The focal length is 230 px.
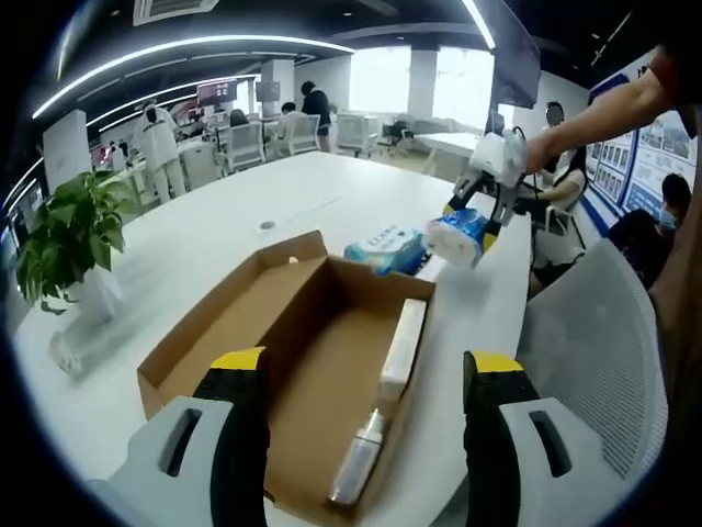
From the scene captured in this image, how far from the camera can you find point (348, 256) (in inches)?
16.22

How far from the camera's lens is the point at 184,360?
0.223 m

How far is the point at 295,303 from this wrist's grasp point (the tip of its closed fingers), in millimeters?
158

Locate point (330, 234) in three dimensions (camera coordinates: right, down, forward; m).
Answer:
(-0.069, -0.047, 0.528)

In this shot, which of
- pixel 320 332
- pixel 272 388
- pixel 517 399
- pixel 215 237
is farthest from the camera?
pixel 215 237

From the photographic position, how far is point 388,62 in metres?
3.897

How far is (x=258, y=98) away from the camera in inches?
108.36

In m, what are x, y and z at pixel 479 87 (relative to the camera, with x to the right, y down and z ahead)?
(2.381, -3.352, 3.299)

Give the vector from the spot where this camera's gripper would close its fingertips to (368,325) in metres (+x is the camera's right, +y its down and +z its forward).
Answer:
(0.013, 0.053, 0.207)

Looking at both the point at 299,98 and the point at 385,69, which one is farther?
the point at 299,98

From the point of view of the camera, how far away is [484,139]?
261 mm

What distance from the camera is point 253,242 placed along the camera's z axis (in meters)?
0.493

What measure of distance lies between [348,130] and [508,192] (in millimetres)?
3619

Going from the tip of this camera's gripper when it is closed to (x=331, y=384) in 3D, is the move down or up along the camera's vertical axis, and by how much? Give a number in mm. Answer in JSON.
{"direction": "down", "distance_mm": 110}

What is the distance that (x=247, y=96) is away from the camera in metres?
4.582

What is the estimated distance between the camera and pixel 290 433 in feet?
0.645

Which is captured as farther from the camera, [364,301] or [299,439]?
[364,301]

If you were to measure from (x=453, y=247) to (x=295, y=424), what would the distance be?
31.6 centimetres

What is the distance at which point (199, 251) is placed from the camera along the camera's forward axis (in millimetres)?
456

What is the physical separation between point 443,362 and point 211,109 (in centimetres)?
399.4

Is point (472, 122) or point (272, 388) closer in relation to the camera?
point (272, 388)

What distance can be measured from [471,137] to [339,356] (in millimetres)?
3625

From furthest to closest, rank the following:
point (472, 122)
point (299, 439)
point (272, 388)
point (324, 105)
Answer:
point (472, 122), point (324, 105), point (272, 388), point (299, 439)

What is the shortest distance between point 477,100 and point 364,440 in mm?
5199

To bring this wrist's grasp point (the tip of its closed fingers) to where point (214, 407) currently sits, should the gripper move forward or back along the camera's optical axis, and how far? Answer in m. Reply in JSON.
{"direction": "back", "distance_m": 0.071}

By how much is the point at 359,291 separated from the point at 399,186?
0.584 meters

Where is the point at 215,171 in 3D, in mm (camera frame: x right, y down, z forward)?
(-1937, -1103, 2514)
